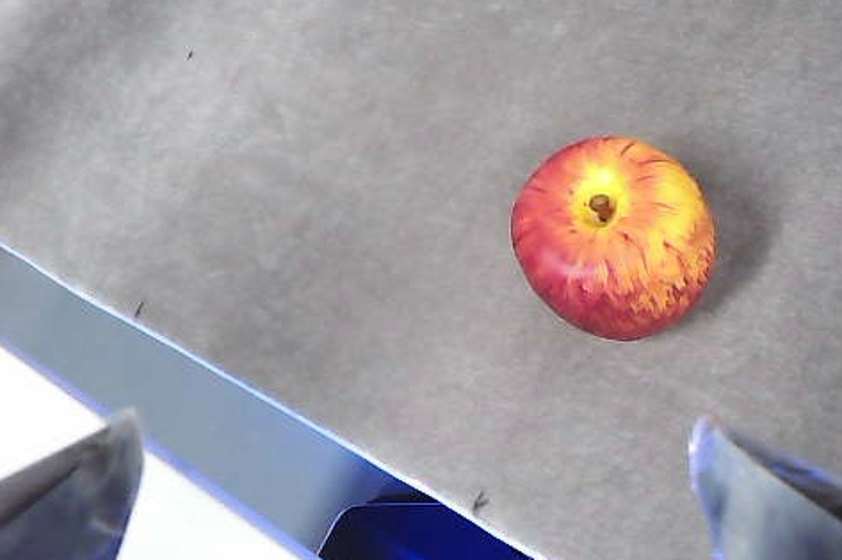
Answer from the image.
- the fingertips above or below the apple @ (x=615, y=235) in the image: Below.
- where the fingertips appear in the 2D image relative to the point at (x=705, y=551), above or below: Above.
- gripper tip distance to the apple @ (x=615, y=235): 0.159 m.
